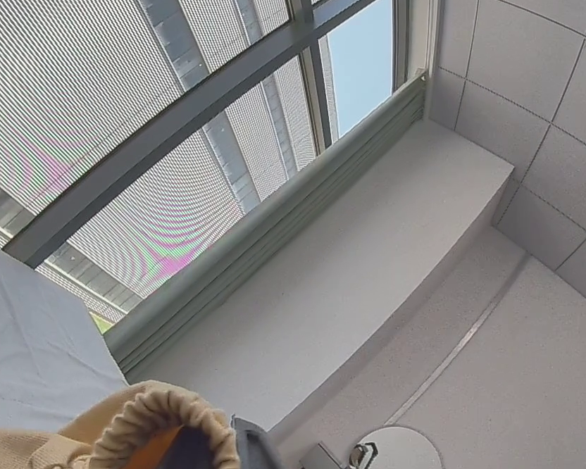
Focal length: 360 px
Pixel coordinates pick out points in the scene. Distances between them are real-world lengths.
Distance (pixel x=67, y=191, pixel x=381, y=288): 1.7 m
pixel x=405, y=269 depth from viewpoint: 2.2 m
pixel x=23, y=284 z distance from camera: 1.0 m
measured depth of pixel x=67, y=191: 1.3 m
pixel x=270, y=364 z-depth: 2.0 m
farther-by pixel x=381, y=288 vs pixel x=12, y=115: 1.2 m
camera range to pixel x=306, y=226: 2.4 m
